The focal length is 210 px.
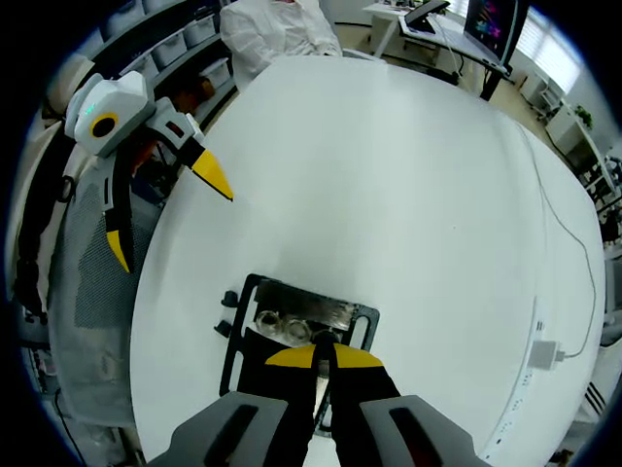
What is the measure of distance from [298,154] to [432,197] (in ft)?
0.576

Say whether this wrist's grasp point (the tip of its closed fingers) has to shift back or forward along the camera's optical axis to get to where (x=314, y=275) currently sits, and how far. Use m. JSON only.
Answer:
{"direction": "forward", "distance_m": 0.077}

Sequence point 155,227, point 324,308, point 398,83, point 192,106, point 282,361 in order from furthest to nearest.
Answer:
1. point 192,106
2. point 398,83
3. point 155,227
4. point 324,308
5. point 282,361

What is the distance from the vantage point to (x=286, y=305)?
0.154 meters

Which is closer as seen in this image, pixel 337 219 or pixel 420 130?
pixel 337 219

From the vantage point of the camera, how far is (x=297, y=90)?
0.289 metres

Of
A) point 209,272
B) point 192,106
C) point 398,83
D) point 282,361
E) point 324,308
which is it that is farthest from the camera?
point 192,106

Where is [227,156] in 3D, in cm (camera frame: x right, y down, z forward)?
(-13.2, -12.9, 25.5)

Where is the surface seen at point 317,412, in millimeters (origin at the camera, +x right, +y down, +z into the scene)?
(-2, 151, 143)

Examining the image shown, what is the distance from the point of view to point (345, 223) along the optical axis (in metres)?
0.215

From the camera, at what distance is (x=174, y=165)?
44.23 inches

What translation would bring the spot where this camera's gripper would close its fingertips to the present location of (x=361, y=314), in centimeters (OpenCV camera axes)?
(3.5, 0.2, 5.8)

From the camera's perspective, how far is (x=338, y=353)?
0.097m

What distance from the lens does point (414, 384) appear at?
0.164 meters

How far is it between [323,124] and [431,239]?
21.2 cm

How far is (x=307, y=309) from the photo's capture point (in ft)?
0.500

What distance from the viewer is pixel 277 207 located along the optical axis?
22.5 cm

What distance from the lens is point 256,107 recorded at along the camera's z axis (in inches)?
11.14

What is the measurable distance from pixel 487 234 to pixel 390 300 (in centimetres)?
16.0

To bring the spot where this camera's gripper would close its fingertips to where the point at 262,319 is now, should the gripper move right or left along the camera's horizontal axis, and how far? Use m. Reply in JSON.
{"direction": "left", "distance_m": 0.048}

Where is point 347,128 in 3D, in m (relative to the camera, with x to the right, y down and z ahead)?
(0.039, -0.163, 0.252)

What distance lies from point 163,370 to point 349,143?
0.395 meters

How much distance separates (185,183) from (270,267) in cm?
19.4

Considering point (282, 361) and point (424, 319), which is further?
point (424, 319)

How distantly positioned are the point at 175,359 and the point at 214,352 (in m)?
0.069

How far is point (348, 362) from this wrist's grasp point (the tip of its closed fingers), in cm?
4.1

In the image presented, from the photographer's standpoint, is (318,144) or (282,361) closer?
(282,361)
